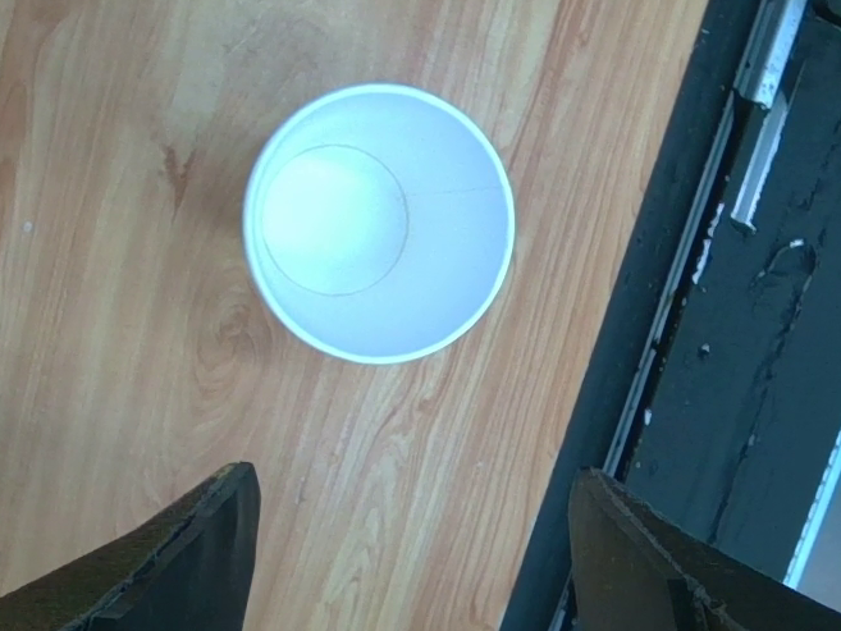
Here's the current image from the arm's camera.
1. Hey, is the top cup at <380, 196> within 300 millimeters of your fingertips right now? Reply YES or NO.
YES
